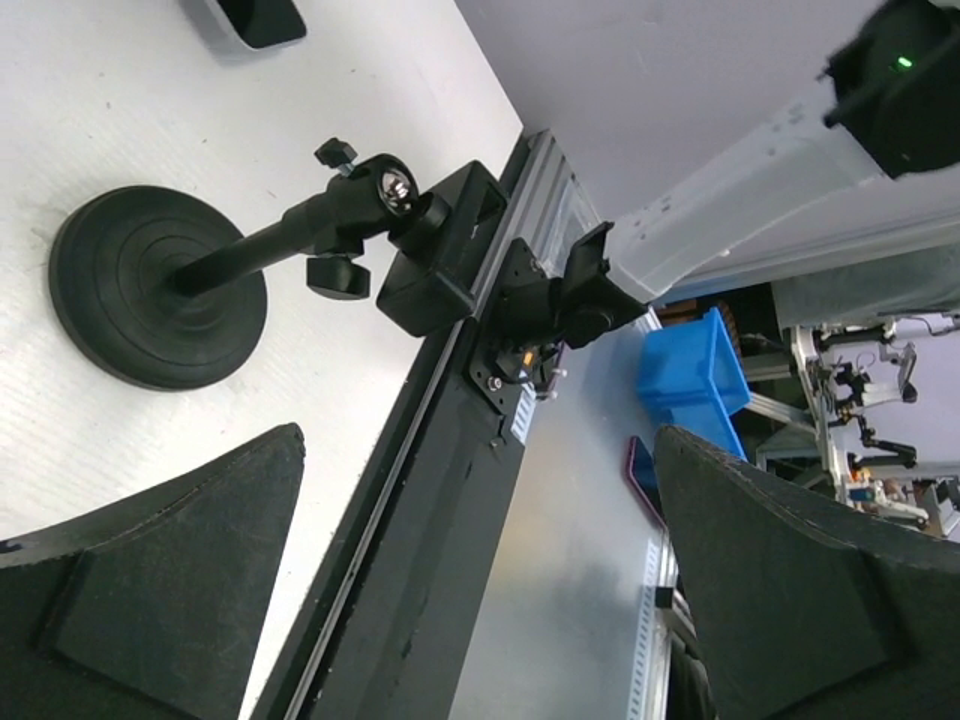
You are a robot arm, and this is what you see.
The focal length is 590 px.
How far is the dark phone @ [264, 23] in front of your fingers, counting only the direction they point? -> about 325 mm
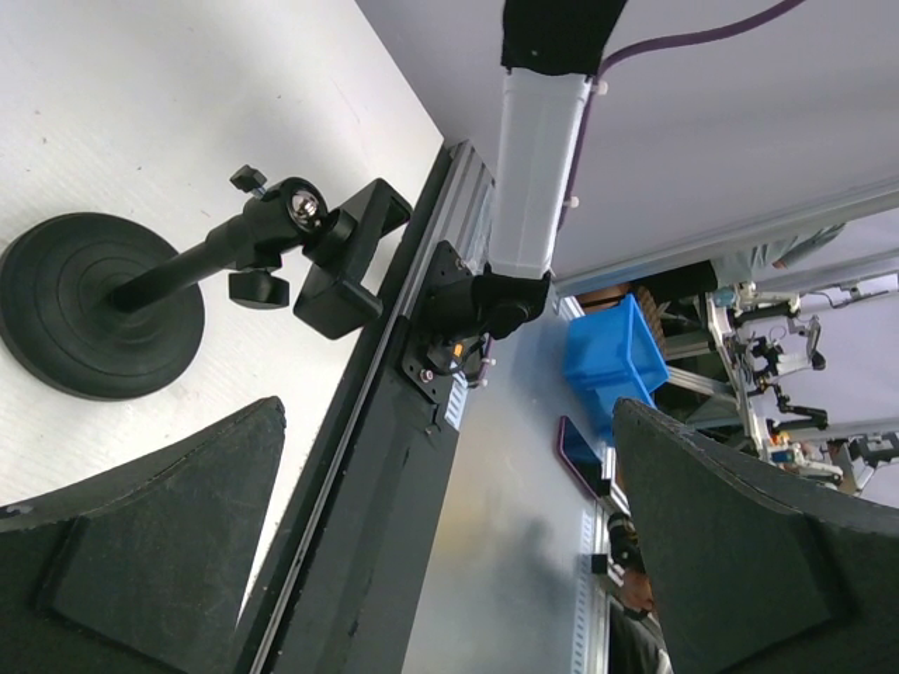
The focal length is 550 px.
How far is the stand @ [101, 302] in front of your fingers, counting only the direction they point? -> about 130 mm
